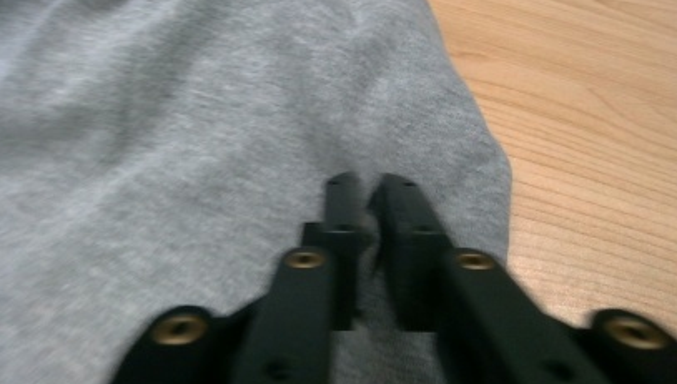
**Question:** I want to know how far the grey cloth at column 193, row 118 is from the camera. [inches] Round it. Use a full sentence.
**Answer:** In camera coordinates, the grey cloth at column 193, row 118 has a depth of 5 inches.

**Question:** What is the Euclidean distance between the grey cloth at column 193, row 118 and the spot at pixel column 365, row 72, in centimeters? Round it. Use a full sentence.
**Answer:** The 3D distance between the grey cloth at column 193, row 118 and the spot at pixel column 365, row 72 comes to 7 centimeters.

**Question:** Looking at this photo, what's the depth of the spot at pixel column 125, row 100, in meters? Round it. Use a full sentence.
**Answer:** In camera coordinates, the spot at pixel column 125, row 100 has a depth of 0.13 meters.

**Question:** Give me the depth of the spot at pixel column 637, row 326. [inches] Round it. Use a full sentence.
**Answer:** Looking through the camera, the spot at pixel column 637, row 326 is about 2 inches away.

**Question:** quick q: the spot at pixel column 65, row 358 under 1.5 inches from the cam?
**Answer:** no

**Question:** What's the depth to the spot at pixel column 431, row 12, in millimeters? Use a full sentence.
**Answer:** From the lens, the spot at pixel column 431, row 12 is about 169 millimeters away.

